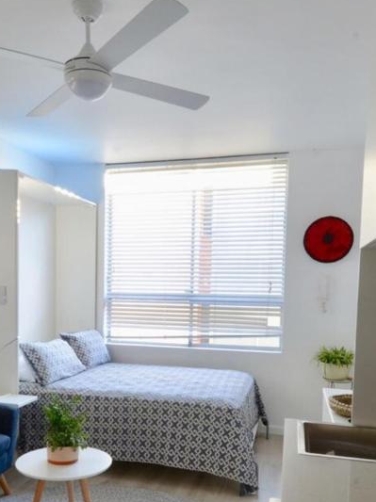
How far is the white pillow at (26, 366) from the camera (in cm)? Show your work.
Edge pixels: (19, 348), (20, 381)
Actual span ≈ 26.6 cm
Apparent span = √((20 - 19)² + (381 - 348)²) = 33 px
Focal length ≈ 500 px
Distance from the camera = focal length · actual span / apparent span = 500 · 26.6 / 33 = 403.0 cm
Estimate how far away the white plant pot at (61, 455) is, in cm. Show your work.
Edge pixels: (47, 456), (79, 456)
Actual span ≈ 16.3 cm
Apparent span = 79 - 47 = 32 px
Distance from the camera = focal length · actual span / apparent span = 500 · 16.3 / 32 = 254.7 cm
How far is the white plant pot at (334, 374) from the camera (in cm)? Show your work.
Edge pixels: (322, 372), (352, 373)
Actual span ≈ 25.8 cm
Apparent span = √((352 - 322)² + (373 - 372)²) = 30 px
Distance from the camera = focal length · actual span / apparent span = 500 · 25.8 / 30 = 430.0 cm
